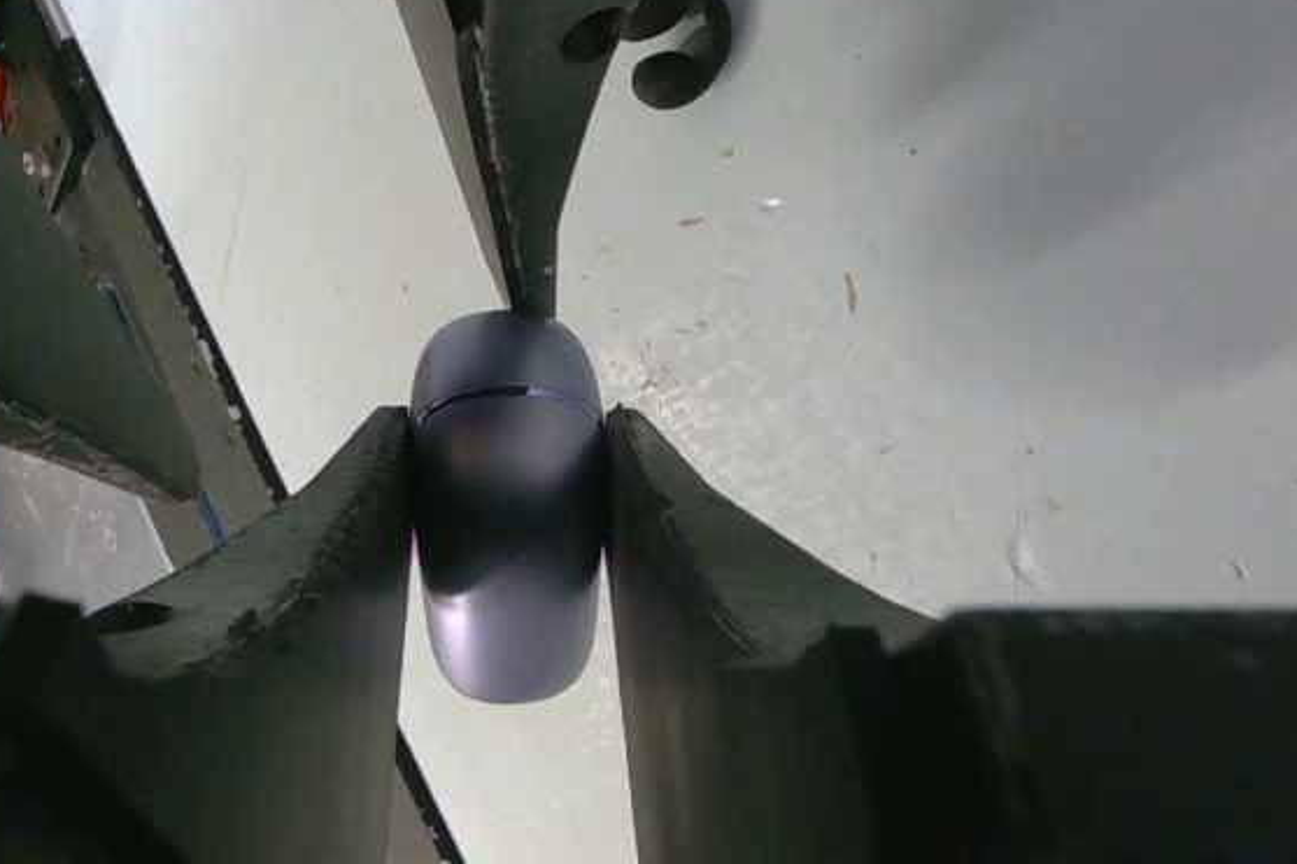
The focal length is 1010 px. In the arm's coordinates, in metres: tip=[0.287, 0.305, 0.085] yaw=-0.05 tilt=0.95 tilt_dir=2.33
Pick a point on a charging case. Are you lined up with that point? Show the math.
Charging case: at (508, 527)
Spot straight below the gripper: (774, 322)
Gap right in the picture ≈ 0.018 m, after correcting for the viewing angle (in raw pixels, the point is left of the landing spot)
Gap up in the picture ≈ -0.003 m
Picture right, in the arm's axes = (cos(yaw), sin(yaw)) = (cos(-0.05), sin(-0.05)) = (0.999, -0.050)
Picture up, in the arm's axes = (-sin(yaw), cos(yaw)) = (0.050, 0.999)
Move = gap right × picture right + gap up × picture up = 0.018 × (0.999, -0.050) + (-0.003) × (0.050, 0.999) = (0.018, -0.004) m
New position = tip + move = (0.287, 0.305) + (0.018, -0.004) = (0.305, 0.301) m
Distance to move = √(0.018² + (-0.004)²) = 0.018 m
Lined up (within 0.02 m)? 0.018 < 0.02, so yes
